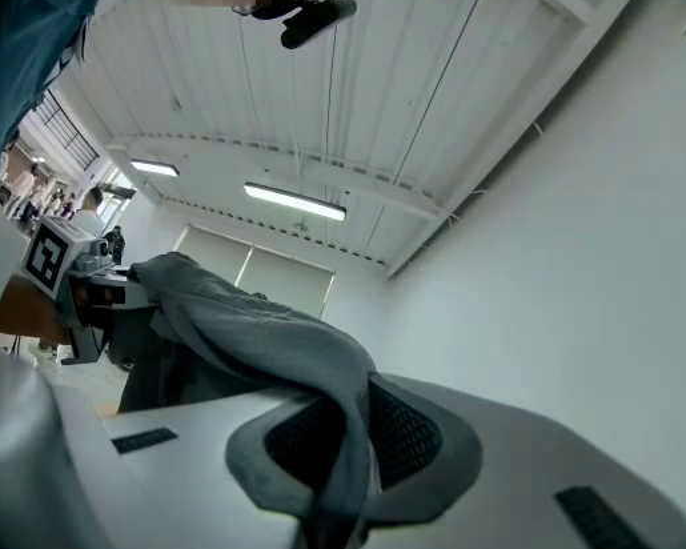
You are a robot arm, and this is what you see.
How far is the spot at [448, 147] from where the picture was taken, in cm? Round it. 127cm.
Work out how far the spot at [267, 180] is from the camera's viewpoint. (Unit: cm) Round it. Maybe 236cm.
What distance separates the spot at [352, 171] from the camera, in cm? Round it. I'd estimate 183cm.
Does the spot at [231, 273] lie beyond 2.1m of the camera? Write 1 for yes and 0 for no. 1
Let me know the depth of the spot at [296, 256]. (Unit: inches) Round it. It's about 141in away.
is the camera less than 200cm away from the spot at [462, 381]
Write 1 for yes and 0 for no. 1
